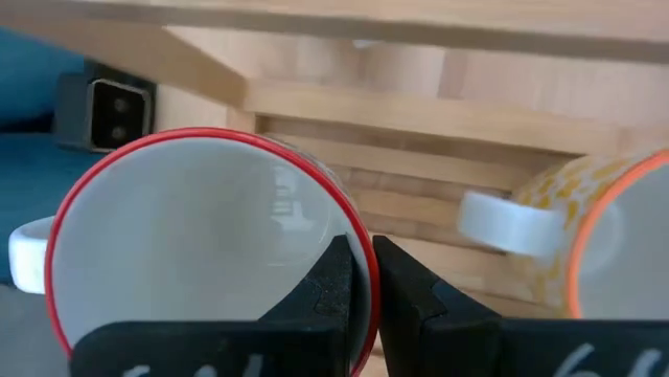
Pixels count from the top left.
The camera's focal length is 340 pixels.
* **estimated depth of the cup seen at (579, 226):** 4 in.
